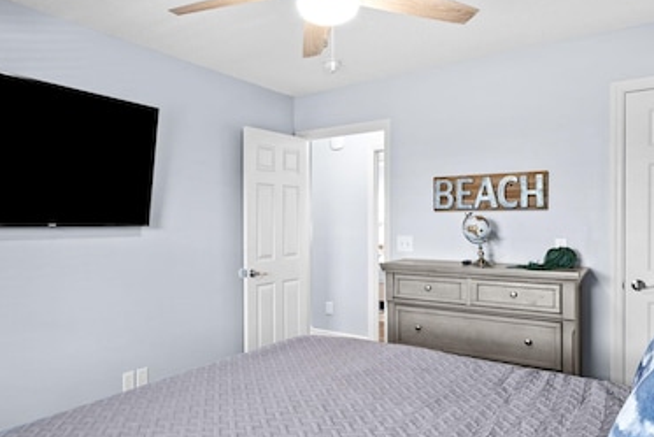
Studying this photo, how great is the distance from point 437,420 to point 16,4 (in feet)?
8.85

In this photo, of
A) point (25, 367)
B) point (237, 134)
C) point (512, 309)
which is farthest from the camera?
point (237, 134)

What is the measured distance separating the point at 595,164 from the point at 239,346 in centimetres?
264

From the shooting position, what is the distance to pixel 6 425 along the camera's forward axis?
2.40 meters

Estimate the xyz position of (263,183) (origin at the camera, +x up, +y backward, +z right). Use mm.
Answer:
(266, -3953, -498)

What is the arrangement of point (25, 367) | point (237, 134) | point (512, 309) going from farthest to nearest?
1. point (237, 134)
2. point (512, 309)
3. point (25, 367)

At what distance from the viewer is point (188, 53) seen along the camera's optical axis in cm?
333

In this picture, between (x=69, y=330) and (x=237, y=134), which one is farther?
(x=237, y=134)

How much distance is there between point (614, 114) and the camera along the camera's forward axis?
131 inches

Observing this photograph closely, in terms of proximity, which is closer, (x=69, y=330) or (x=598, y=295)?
(x=69, y=330)

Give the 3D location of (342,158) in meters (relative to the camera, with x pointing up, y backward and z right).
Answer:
(0.62, -5.52, 0.14)

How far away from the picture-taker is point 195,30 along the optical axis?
295cm

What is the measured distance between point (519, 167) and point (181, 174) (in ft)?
7.37

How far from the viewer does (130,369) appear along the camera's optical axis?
3028 mm

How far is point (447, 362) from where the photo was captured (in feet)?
7.20

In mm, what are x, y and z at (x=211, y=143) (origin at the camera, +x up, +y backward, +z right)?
(539, -3671, -842)

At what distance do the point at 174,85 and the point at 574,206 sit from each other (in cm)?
266

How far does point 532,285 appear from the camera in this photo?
10.4 feet

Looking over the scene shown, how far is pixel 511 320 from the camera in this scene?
10.7ft

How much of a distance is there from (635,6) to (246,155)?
240 centimetres

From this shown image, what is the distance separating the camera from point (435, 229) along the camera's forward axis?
3916 millimetres

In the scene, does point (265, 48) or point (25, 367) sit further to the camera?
point (265, 48)

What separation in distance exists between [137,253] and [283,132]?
72.4 inches
